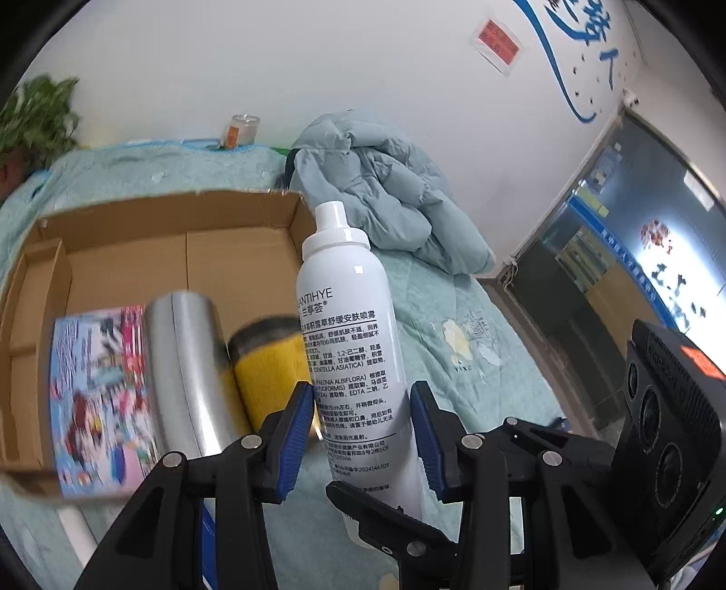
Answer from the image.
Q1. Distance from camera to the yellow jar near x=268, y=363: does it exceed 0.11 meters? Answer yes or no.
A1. Yes.

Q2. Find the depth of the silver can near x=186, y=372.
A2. 178 millimeters.

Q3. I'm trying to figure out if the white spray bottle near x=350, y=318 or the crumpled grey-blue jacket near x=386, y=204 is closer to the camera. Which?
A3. The white spray bottle.

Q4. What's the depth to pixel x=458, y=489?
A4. 61 millimeters.

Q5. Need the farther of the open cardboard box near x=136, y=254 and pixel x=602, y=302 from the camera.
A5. Pixel x=602, y=302.

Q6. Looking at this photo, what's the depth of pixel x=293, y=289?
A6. 376 millimeters.

